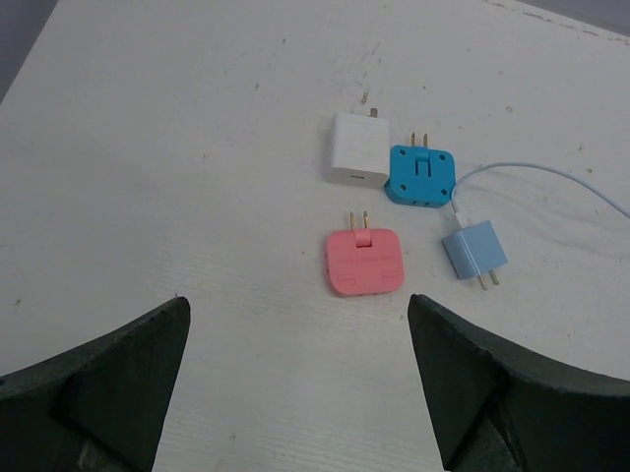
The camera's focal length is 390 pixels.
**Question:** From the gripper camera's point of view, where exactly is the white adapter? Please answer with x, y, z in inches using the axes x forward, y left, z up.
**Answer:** (13.2, -1.3, 3.4)

